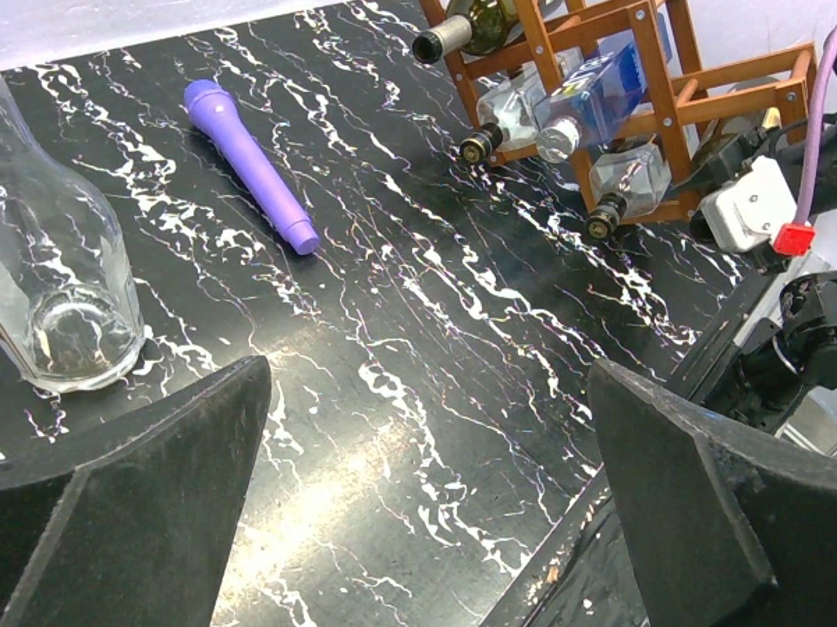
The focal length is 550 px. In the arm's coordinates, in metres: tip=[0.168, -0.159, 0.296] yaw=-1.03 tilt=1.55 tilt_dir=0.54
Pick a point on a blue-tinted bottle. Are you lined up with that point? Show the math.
Blue-tinted bottle: pixel (587, 112)
Spot straight below the gripper: (319, 587)
Error right in the picture: about 0.172 m
Error up in the picture: about 0.368 m
Picture right, in the arm's axes = (cos(yaw), sin(yaw)) = (cos(-1.03), sin(-1.03)) = (0.515, -0.857)
Picture up, in the arm's axes = (-sin(yaw), cos(yaw)) = (0.857, 0.515)
Move = error right * picture right + error up * picture up = 0.172 * (0.515, -0.857) + 0.368 * (0.857, 0.515) = (0.404, 0.042) m
Goal = tip + move = (0.168, -0.159) + (0.404, 0.042) = (0.572, -0.117) m
Length of the move = sqrt(0.404^2 + 0.042^2) = 0.406 m
Lined up (within 0.02 m)? 0.406 >= 0.02, so no
